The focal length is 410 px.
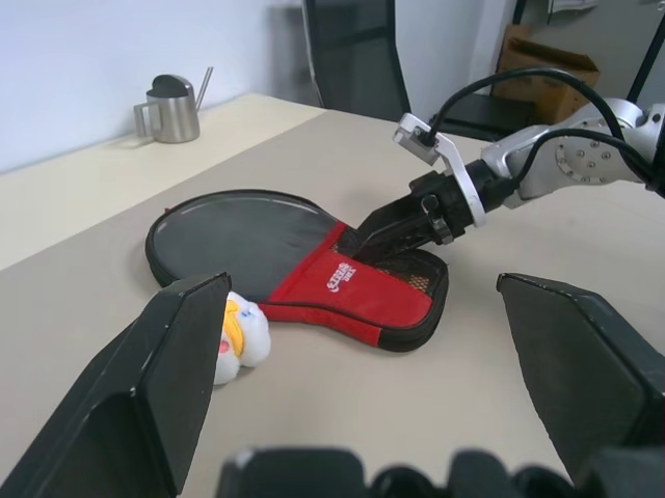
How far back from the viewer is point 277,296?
1.085ft

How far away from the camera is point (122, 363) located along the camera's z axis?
2.43 inches

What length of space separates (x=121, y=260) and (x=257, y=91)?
692mm

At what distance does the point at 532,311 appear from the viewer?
0.089m

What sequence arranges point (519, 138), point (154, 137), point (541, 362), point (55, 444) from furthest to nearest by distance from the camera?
1. point (154, 137)
2. point (519, 138)
3. point (541, 362)
4. point (55, 444)

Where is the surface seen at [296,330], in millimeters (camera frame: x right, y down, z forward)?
(-25, 63, 328)

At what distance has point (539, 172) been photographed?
13.00 inches

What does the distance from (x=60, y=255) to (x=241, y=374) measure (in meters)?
0.251

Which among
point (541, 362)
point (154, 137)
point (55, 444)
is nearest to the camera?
point (55, 444)

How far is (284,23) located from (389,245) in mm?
845

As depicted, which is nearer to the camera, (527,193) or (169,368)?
(169,368)

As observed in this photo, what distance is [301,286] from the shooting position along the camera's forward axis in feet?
1.115

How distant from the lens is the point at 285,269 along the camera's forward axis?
1.192 ft

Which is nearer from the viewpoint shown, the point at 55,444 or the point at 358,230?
the point at 55,444

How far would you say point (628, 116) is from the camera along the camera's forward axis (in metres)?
0.289

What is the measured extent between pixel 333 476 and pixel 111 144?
76.5 cm

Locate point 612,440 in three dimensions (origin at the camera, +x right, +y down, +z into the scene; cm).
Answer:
(4.5, 3.0, 6.3)

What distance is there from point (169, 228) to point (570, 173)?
1.199 ft

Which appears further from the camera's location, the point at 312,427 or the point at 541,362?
the point at 312,427

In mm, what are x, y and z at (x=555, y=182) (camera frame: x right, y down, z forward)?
(187, -58, 329)

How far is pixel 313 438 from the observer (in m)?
0.246

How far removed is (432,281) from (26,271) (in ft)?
1.230

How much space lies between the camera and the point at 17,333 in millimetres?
312
